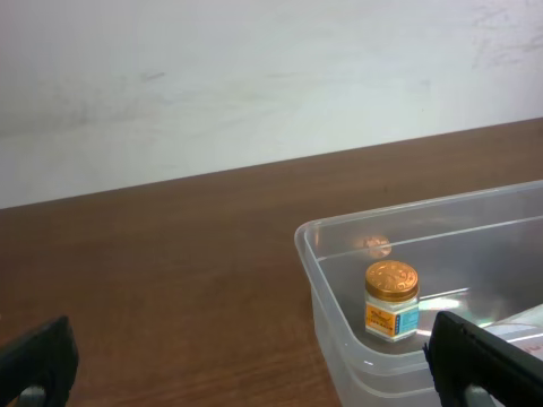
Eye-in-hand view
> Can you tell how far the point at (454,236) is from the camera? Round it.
Approx. 31 cm.
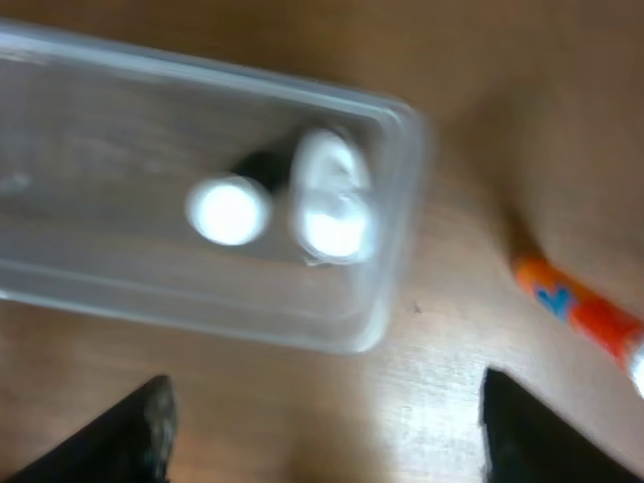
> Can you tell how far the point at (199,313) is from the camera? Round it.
Approx. 34 cm.
